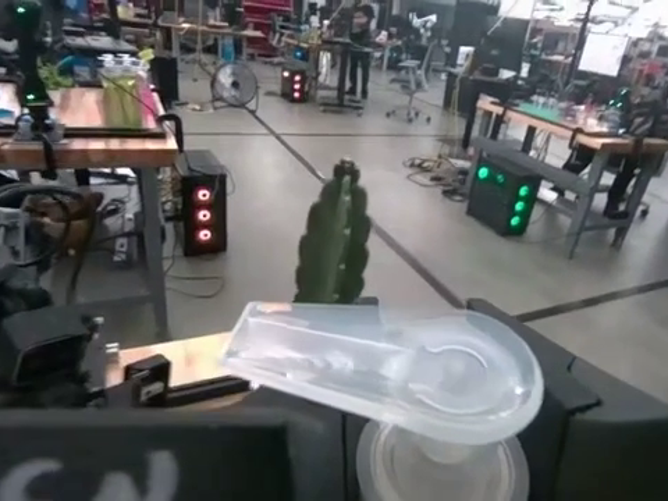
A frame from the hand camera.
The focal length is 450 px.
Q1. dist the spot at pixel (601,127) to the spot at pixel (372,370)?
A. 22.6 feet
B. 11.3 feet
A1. B

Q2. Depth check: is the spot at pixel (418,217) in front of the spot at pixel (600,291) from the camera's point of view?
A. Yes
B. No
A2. B

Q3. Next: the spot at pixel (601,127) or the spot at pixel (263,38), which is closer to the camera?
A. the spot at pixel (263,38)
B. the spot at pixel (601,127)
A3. B

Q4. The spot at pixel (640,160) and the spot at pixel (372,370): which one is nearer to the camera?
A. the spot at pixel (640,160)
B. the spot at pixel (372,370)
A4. B

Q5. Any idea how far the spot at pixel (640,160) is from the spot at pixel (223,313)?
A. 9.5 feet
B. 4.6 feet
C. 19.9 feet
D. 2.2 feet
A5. A

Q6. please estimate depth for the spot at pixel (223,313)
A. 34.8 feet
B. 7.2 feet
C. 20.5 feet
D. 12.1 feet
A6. B

